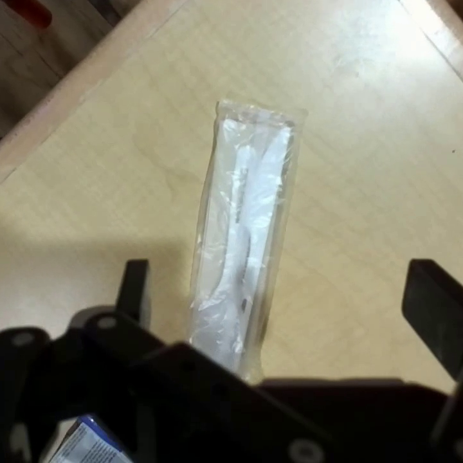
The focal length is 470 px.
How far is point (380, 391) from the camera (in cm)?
9.4
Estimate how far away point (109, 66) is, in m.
0.305
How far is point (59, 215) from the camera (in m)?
0.327
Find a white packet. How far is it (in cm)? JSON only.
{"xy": [242, 245], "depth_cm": 31.9}
